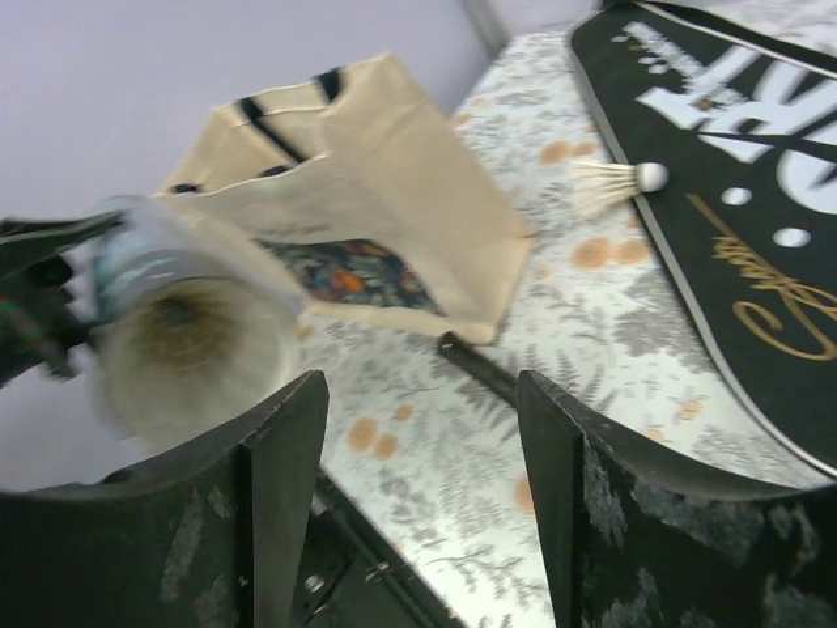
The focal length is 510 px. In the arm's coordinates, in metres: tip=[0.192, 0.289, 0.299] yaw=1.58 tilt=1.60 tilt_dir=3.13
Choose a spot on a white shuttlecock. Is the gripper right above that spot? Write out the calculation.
White shuttlecock: at (603, 186)
Going straight down, the gripper lands at: (674, 591)
Gap right in the image ~ 0.054 m, ignoring height (the point only appears left of the landing spot because of the viewpoint)
Gap up in the image ~ 0.336 m
Image right, in the arm's axes = (cos(yaw), sin(yaw)) = (cos(1.58), sin(1.58)) = (-0.009, 1.000)
Image up, in the arm's axes = (-sin(yaw), cos(yaw)) = (-1.000, -0.009)
Move = gap right * image right + gap up * image up = 0.054 * (-0.009, 1.000) + 0.336 * (-1.000, -0.009) = (-0.336, 0.051) m
Target = tip + move = (0.192, 0.289) + (-0.336, 0.051) = (-0.144, 0.340) m
Length of the move = sqrt((-0.336)**2 + 0.051**2) = 0.340 m
Lined up (within 0.02 m)? 0.340 >= 0.02, so no
